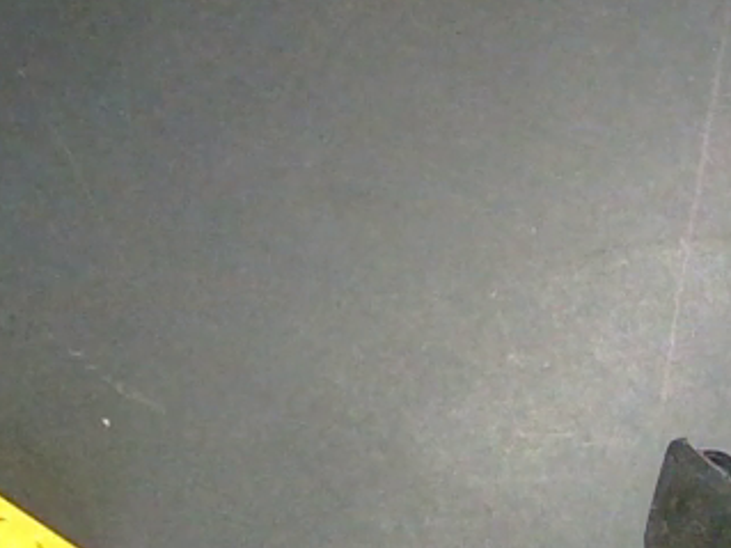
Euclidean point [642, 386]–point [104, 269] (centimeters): 16.7
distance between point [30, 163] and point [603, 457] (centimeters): 19.3
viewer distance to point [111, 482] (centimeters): 26.0
